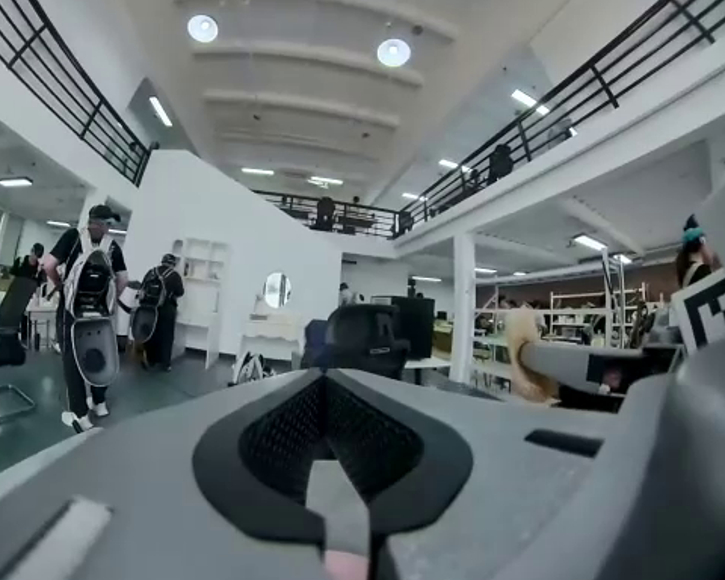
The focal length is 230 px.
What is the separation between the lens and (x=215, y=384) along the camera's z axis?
2203mm

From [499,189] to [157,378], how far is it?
486.6 cm

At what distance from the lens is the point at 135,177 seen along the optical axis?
239.3 centimetres

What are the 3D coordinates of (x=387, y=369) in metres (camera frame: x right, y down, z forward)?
(0.101, 0.311, 0.892)

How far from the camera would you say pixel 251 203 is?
10.522 ft

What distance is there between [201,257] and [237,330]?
1.246m

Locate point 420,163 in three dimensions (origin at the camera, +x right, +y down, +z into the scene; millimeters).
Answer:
(1548, -3106, 5187)

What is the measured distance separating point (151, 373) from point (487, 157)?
5.587 meters

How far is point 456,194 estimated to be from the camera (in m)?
3.953

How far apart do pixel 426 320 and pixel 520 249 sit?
4.158m

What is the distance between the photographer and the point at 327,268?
12.183 feet

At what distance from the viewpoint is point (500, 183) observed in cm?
270.7

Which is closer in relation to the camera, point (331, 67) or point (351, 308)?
point (351, 308)

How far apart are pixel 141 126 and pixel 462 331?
673.6 cm

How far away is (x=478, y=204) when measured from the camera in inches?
123.74

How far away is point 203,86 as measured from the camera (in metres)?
3.125

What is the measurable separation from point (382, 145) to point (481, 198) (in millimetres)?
3862

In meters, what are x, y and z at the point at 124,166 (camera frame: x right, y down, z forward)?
(-3.769, -1.887, 2.103)

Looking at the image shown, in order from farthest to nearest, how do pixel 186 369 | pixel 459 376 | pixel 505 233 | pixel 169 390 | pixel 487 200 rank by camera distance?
pixel 505 233 > pixel 459 376 > pixel 487 200 > pixel 186 369 > pixel 169 390

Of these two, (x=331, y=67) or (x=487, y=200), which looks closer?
(x=487, y=200)

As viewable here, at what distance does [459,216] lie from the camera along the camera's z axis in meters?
3.591

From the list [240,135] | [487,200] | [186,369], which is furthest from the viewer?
[240,135]

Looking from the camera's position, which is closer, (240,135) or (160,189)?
(160,189)
